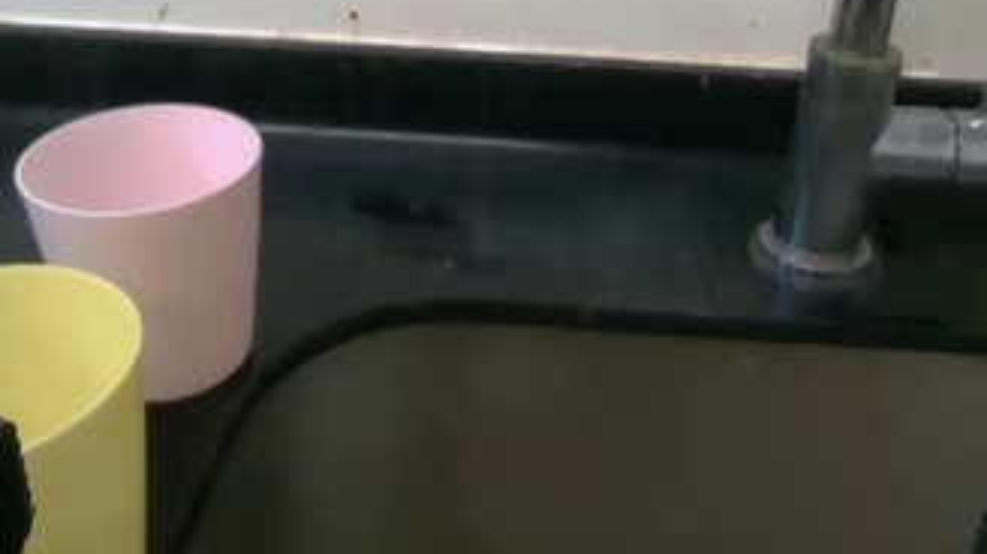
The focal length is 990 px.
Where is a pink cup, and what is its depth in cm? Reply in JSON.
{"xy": [139, 176], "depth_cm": 35.8}
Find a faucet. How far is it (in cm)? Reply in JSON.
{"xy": [862, 140], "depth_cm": 39.7}
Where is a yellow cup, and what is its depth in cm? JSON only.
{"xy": [7, 341], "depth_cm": 26.9}
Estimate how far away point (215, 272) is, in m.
0.325
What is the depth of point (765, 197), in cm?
47.7
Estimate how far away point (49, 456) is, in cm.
21.4
